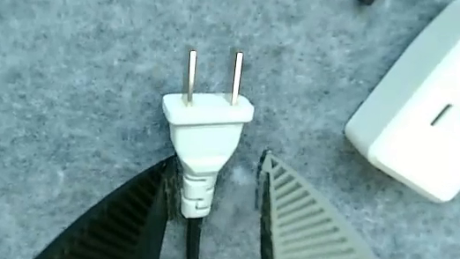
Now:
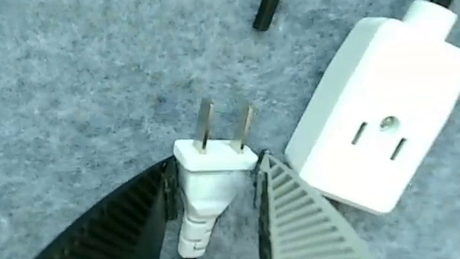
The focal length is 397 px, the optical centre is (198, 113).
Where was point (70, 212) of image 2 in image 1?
[127, 174]
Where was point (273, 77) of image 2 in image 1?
[365, 56]
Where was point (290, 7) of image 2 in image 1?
out of view
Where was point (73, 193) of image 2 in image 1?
[133, 154]
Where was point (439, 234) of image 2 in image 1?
out of view
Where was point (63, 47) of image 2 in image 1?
out of view
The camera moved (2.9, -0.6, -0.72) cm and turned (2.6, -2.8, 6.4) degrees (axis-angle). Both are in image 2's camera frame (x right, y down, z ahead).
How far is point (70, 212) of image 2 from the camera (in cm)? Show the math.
Same point in image 1: (127, 174)
Lens distortion: small
Without the rotation = (127, 174) rotated by (-2.6, 2.8, -6.4) degrees = (155, 199)
Parallax in x = 155 - 70 = 85 px
Pixels from centre = 155 - 198 = -43 px
Depth = (focal length × move right - pixels from centre × move ahead) / parallax = (397 × 2.9 - (-43) × (-0.72)) / 85 = (1151.3 - 30.96) / 85 = 1120.34 / 85 = 13.2 cm
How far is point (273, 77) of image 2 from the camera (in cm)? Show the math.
Same point in image 1: (365, 56)
Lens distortion: small
Without the rotation = (365, 56) rotated by (-2.6, 2.8, -6.4) degrees = (381, 54)
Parallax in x = 381 - 273 = 108 px
Pixels from centre = 381 - 198 = 183 px
Depth = (focal length × move right - pixels from centre × move ahead) / parallax = (397 × 2.9 - 183 × (-0.72)) / 108 = (1151.3 - (-131.76)) / 108 = 1283.06 / 108 = 11.9 cm
